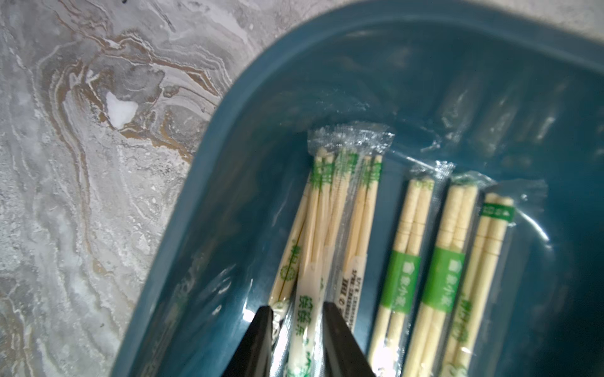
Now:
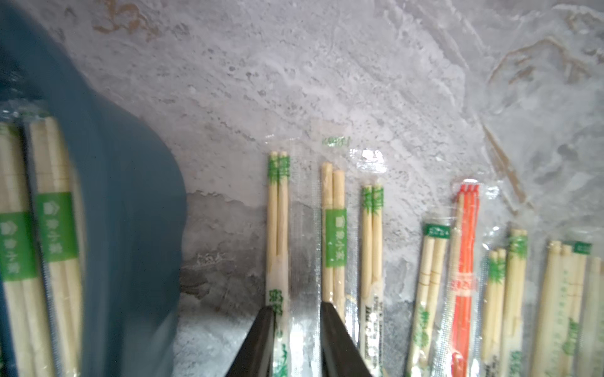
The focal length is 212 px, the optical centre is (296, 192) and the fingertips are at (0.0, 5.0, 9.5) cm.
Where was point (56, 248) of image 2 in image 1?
[447, 301]
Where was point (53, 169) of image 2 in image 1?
[458, 230]
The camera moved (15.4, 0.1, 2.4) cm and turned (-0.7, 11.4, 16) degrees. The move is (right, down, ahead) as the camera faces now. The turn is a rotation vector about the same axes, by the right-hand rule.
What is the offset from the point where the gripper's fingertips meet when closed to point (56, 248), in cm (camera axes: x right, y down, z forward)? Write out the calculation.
Match in image 1: (447, 301)
Lens distortion: small
Corrected for the turn = (447, 301) rotated by (0.7, -11.4, -16) degrees = (410, 250)
Disparity in x = 410 - 56 = 354 px
Pixels from centre = 410 - 296 = 114 px
Depth = (focal length * move right - pixels from centre * move ahead) / disparity = (212 * 15.4 - 114 * 2.4) / 354 = (3264.8 - 273.6) / 354 = 2991.2 / 354 = 8.4 cm
Right of the camera = (x - centre x) * depth / focal length = (56 - 296) * 8.4 / 212 = -9.5 cm
Down from the camera = (y - centre y) * depth / focal length = (248 - 192) * 8.4 / 212 = 2.2 cm
From the fingertips = (right, down, depth) - fingertips = (-9.5, 2.2, 8.4) - (0.0, 5.0, 9.5) = (-9.5, -2.8, -1.1) cm
Would closing now pinch that exact spot? no
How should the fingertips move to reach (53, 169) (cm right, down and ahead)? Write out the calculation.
Match in image 1: (458, 230)
Lens distortion: small
Corrected for the turn = (458, 230) rotated by (0.7, -11.4, -16) degrees = (403, 188)
Disparity in x = 403 - 53 = 350 px
Pixels from centre = 403 - 296 = 107 px
Depth = (focal length * move right - pixels from centre * move ahead) / disparity = (212 * 15.4 - 107 * 2.4) / 350 = (3264.8 - 256.8) / 350 = 3008 / 350 = 8.6 cm
Right of the camera = (x - centre x) * depth / focal length = (53 - 296) * 8.6 / 212 = -9.9 cm
Down from the camera = (y - centre y) * depth / focal length = (169 - 192) * 8.6 / 212 = -0.9 cm
From the fingertips = (right, down, depth) - fingertips = (-9.9, -0.9, 8.6) - (0.0, 5.0, 9.5) = (-9.9, -5.9, -0.9) cm
Would closing now pinch that exact spot? no
